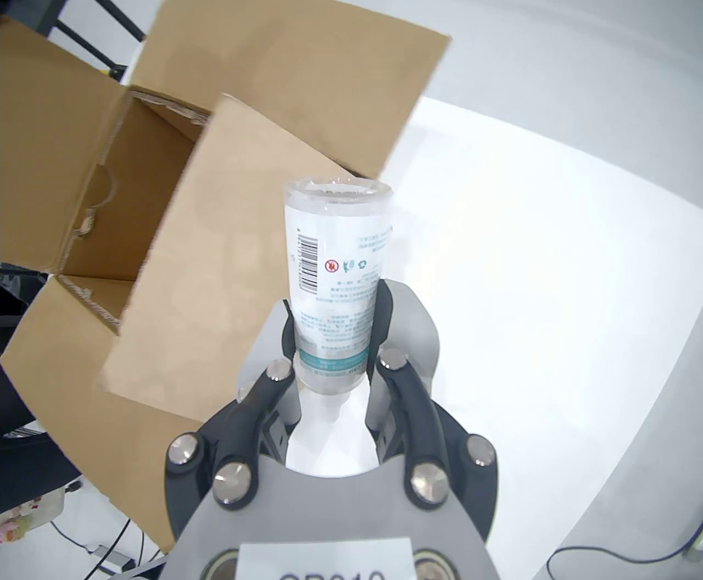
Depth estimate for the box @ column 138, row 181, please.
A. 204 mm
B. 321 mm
B

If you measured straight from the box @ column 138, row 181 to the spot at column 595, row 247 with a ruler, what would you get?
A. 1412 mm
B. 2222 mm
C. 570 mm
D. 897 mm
C

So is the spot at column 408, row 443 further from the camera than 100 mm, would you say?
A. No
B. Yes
A

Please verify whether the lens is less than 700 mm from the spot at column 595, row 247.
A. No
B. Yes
B

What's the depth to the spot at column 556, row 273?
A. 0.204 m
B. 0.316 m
B

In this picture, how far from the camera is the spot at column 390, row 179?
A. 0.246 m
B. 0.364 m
B

